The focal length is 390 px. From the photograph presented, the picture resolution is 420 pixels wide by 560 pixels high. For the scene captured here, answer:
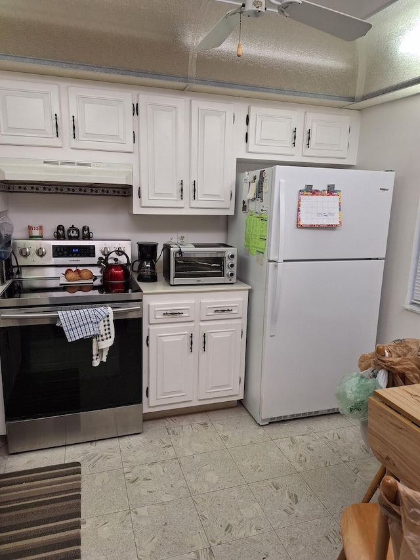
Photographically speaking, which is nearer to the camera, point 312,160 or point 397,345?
point 397,345

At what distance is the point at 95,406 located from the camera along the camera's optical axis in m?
2.41

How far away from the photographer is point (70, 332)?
216 cm

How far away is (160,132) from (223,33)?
3.25 ft

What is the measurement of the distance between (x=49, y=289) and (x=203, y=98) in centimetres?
165

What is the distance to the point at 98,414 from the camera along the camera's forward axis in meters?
2.42

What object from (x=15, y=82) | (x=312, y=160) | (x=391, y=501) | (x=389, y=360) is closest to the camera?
(x=391, y=501)

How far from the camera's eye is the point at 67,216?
2.87m

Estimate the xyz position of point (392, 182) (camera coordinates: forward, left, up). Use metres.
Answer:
(2.60, -1.23, 0.66)

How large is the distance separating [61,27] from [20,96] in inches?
18.2

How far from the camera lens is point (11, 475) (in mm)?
2133

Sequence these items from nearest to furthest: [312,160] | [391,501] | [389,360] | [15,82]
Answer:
1. [391,501]
2. [389,360]
3. [15,82]
4. [312,160]

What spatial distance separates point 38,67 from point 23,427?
211 cm

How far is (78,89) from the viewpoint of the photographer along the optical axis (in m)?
2.44

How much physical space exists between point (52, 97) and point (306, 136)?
179 cm

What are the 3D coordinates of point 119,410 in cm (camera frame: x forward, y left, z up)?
(246, 58, -83)

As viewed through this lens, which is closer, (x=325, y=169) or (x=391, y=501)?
(x=391, y=501)

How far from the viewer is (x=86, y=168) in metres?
2.49

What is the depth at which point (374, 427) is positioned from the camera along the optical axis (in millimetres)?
1173

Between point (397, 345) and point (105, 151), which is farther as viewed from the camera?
point (105, 151)

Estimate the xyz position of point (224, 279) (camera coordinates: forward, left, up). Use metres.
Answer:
(2.71, -0.10, 0.00)

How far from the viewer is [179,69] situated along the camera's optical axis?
8.09ft

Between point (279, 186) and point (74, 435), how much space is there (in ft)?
6.53
